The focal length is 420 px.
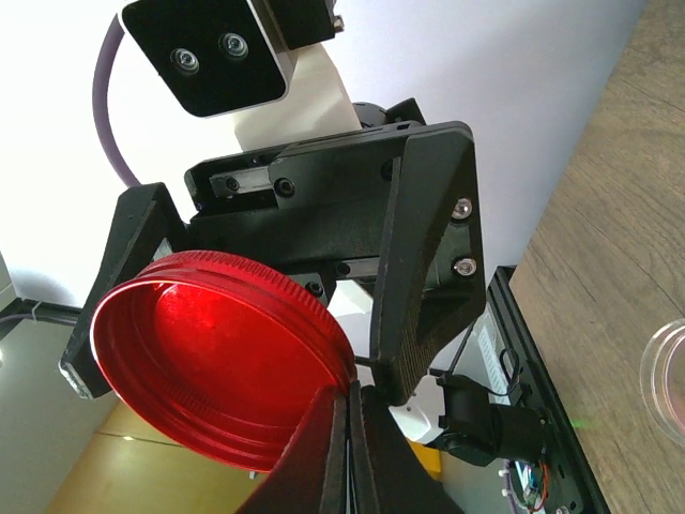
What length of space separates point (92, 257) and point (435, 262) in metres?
0.825

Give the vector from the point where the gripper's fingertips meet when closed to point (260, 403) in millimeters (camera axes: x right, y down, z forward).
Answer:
(-24, 8, 24)

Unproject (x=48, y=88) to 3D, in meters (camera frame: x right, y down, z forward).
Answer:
(-0.422, -0.244, 0.597)

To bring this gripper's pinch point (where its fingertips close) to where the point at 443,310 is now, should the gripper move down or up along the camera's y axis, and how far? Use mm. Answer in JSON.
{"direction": "up", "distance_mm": 18}

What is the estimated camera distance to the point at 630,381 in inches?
15.28

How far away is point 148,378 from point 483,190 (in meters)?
0.634

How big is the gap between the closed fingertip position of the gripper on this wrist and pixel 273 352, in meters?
0.026

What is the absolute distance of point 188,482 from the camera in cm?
341.2

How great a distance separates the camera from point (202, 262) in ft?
0.295

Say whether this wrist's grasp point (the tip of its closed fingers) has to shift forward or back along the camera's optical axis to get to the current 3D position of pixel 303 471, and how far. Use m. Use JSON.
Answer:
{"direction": "back", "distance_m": 0.037}

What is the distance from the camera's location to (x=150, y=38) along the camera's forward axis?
121mm

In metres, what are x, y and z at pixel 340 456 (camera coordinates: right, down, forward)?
(0.000, 0.032, 0.067)

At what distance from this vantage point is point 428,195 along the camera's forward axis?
0.109 metres

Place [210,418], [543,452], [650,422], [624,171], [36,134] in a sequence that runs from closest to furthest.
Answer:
[210,418]
[650,422]
[624,171]
[543,452]
[36,134]

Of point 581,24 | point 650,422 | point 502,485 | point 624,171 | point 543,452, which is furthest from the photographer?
point 502,485

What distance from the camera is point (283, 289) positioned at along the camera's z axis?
0.087m

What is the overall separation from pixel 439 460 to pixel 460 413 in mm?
458

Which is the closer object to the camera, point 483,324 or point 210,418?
point 210,418

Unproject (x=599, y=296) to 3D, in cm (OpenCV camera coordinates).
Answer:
(28.4, 4.3, 45.4)

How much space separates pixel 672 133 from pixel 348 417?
0.464 m

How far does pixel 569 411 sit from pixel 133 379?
49.7 centimetres

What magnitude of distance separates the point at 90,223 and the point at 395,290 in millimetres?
795

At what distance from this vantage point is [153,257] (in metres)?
0.145

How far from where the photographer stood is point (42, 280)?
84.4cm

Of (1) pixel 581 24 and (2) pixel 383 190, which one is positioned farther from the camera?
(1) pixel 581 24

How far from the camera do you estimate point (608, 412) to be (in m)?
0.409

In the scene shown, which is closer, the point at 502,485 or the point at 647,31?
the point at 647,31
